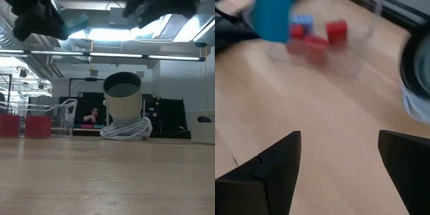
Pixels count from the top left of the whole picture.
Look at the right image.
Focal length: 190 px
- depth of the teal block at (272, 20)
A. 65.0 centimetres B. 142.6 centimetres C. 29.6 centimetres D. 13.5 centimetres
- D. 13.5 centimetres
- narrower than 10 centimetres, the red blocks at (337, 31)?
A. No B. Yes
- B. Yes
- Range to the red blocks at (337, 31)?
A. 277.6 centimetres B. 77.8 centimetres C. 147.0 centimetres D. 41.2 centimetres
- D. 41.2 centimetres
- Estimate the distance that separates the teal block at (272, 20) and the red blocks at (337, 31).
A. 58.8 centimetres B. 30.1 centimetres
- B. 30.1 centimetres
